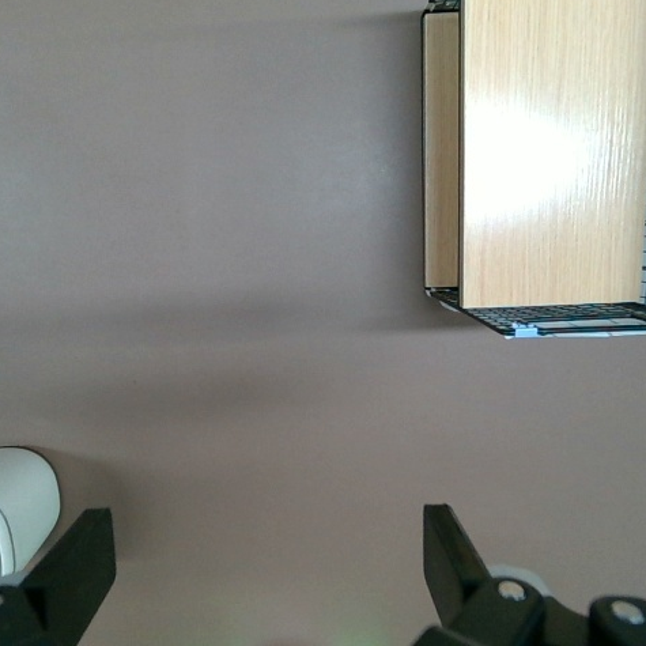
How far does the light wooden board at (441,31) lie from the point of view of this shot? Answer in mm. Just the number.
551
